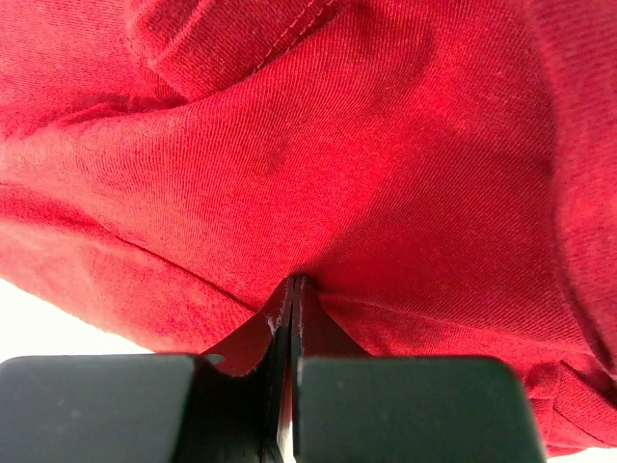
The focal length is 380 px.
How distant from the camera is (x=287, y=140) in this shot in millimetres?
106

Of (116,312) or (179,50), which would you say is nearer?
(179,50)

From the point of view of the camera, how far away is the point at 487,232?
0.106 meters

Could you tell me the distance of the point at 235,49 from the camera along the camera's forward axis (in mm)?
95

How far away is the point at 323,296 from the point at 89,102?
0.343 ft

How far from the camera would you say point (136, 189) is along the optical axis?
0.409ft

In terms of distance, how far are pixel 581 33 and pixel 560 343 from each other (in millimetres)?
88

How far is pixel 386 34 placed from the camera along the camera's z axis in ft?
0.281

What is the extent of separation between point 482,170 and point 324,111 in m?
0.043

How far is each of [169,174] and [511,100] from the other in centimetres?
9.6

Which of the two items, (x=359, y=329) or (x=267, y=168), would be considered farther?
(x=359, y=329)

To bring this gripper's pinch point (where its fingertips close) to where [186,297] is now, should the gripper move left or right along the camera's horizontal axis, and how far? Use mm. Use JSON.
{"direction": "left", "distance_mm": 46}

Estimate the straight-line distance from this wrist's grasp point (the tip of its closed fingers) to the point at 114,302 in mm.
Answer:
83

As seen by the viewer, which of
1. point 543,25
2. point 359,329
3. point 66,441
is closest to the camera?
point 66,441

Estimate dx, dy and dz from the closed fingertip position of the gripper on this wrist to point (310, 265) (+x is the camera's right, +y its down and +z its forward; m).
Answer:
(0.005, -0.008, -0.018)

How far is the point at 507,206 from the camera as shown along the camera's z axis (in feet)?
0.331

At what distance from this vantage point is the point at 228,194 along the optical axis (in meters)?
0.120

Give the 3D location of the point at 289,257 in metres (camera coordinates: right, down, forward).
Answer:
(-0.007, 0.008, 0.132)

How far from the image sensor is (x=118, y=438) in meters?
0.030

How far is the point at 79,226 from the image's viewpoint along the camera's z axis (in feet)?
0.500

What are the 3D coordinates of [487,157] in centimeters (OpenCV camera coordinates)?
(4.5, -1.9, 9.6)

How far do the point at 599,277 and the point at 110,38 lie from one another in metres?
0.152

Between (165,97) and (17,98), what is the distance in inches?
2.31

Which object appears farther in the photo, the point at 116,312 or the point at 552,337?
the point at 116,312

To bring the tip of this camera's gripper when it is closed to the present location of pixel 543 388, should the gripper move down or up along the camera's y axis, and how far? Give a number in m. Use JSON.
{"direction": "down", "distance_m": 0.036}

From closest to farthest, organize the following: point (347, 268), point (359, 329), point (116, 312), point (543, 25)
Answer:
point (543, 25) → point (347, 268) → point (359, 329) → point (116, 312)

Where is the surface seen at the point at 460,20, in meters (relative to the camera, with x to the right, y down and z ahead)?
(0.032, -0.046, 0.081)
